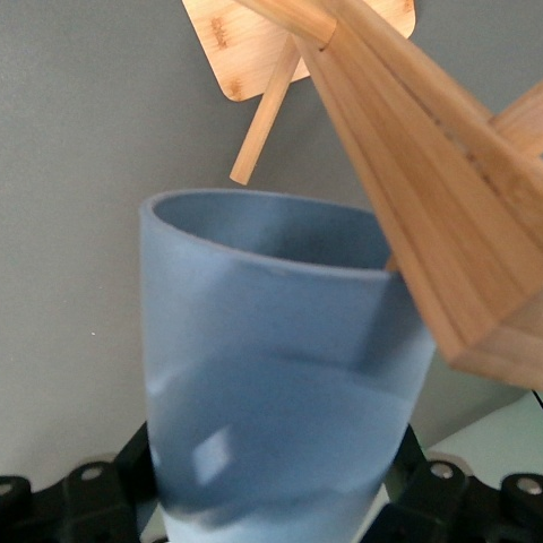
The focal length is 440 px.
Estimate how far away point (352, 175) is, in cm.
42.9
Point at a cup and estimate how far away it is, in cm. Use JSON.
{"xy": [273, 373], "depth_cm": 8.7}
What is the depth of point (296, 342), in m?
0.08
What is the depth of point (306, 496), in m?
0.10
